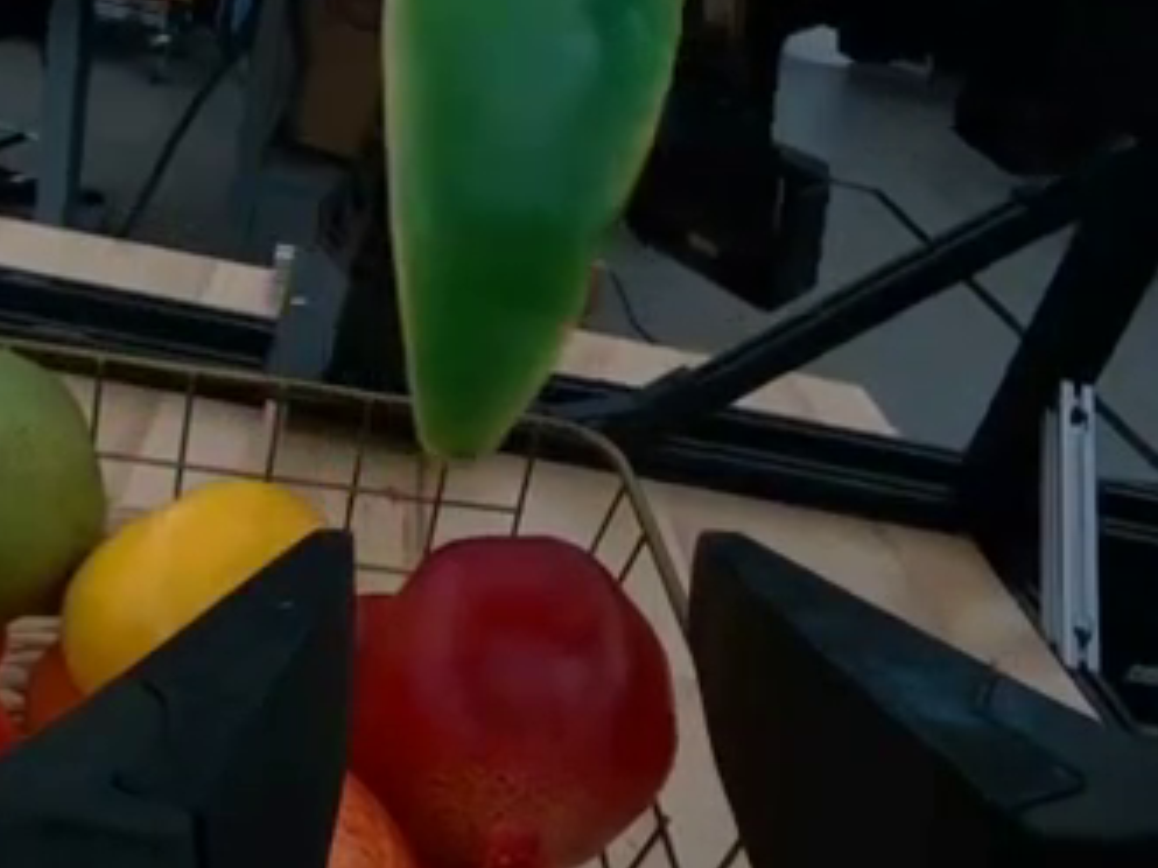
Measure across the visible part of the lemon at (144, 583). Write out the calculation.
Physical size ≈ 6.7 cm
Opposite edges: (64, 643), (275, 487)
Size in pixels = √((275 − 64)² + (643 − 487)²) = 262 px
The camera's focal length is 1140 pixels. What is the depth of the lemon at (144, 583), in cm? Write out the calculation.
Depth = focal length × physical size / size in pixels = 1140 × 6.7 / 262 = 29.2 cm
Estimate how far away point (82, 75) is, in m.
2.390
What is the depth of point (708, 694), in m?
0.102
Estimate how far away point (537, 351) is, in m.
0.171
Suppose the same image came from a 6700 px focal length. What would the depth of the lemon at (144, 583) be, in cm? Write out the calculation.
Depth = focal length × physical size / size in pixels = 6700 × 6.7 / 262 = 171.3 cm
